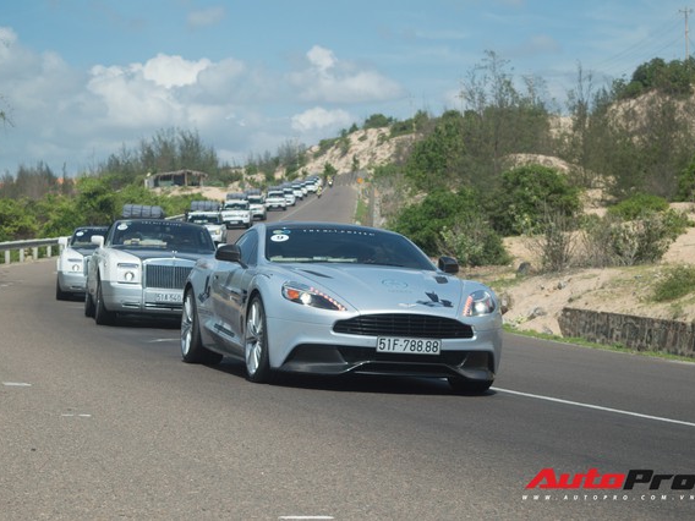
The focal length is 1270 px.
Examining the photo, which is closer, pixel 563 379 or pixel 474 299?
pixel 474 299

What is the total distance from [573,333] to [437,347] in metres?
12.1

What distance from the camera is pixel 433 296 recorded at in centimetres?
1108

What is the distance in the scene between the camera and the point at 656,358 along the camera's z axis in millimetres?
18160

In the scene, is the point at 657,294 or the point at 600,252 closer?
the point at 657,294

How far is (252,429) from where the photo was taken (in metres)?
8.78

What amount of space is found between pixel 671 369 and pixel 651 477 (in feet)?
29.9

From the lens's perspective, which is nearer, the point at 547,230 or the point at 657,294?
the point at 657,294

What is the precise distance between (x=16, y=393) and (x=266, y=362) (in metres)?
2.16

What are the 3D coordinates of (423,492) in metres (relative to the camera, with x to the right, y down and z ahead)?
(0.40, 1.22, 6.68)

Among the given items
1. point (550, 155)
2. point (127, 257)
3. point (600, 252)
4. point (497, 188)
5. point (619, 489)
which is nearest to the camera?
point (619, 489)

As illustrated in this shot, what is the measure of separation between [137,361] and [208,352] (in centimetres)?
89

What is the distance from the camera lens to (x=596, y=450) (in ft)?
27.0

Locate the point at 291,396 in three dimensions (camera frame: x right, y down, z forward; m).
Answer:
(-0.47, 1.15, 10.69)

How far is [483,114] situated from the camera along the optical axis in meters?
61.0

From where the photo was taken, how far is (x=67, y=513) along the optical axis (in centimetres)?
599

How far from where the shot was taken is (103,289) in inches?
770

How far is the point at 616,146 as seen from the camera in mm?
62228

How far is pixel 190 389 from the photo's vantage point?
11.2m

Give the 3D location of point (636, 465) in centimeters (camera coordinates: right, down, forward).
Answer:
(175, 124, 766)

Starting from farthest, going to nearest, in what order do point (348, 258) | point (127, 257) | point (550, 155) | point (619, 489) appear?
point (550, 155), point (127, 257), point (348, 258), point (619, 489)

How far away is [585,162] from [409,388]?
53.2 m

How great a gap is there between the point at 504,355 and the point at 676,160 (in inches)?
1794
